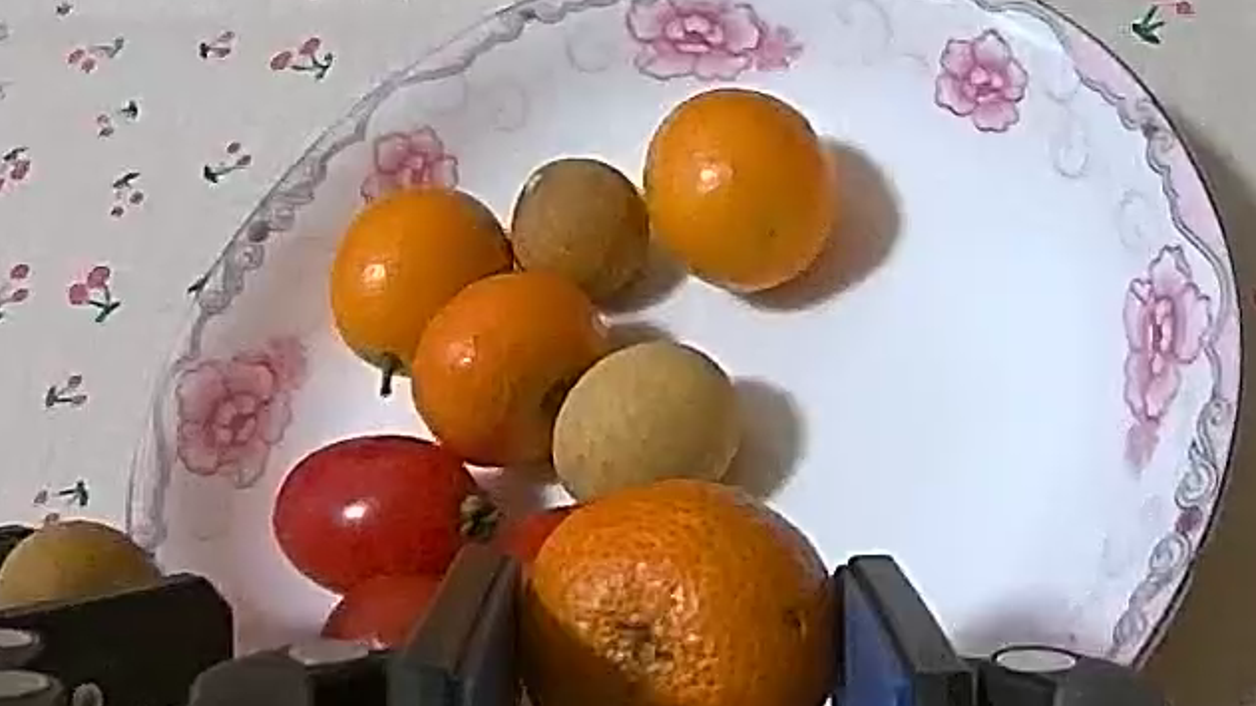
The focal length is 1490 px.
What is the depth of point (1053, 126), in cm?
24.2
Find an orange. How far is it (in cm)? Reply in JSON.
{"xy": [681, 633], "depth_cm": 13.0}
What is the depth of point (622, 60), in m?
0.291
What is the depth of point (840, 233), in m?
0.264
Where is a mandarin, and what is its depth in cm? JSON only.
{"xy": [506, 347], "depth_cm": 24.1}
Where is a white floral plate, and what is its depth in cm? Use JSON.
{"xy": [992, 390], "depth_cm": 23.5}
